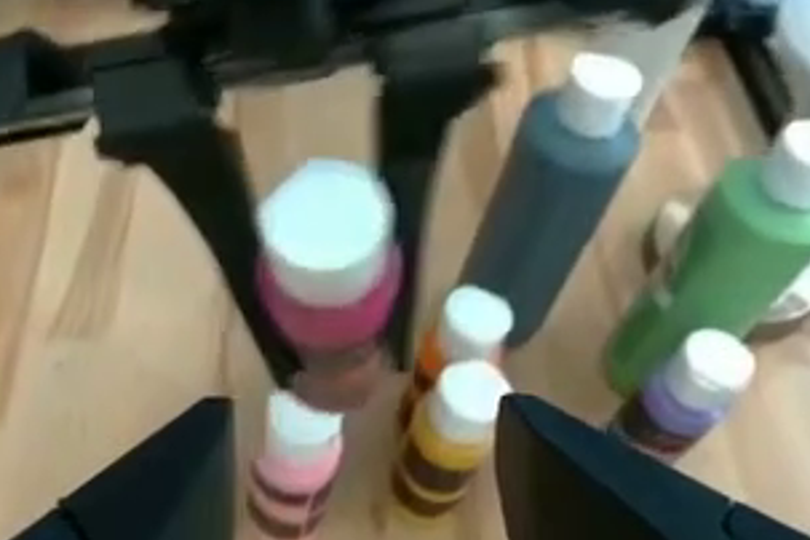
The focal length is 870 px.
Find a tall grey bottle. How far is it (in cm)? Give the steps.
Location: (578, 137)
Edges: (504, 171), (599, 219)
Apparent size = √((599 − 504)² + (219 − 171)²) = 106 px
Real size ≈ 4.5 cm
Depth = focal length × real size ÷ apparent size = 870 × 4.5 ÷ 106 = 36.9 cm
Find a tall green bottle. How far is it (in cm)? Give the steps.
Location: (768, 217)
Edges: (688, 226), (771, 301)
Apparent size = √((771 − 688)² + (301 − 226)²) = 112 px
Real size ≈ 4.6 cm
Depth = focal length × real size ÷ apparent size = 870 × 4.6 ÷ 112 = 35.7 cm
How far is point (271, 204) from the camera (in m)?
0.177
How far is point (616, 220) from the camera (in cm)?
51.7
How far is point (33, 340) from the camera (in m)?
0.431
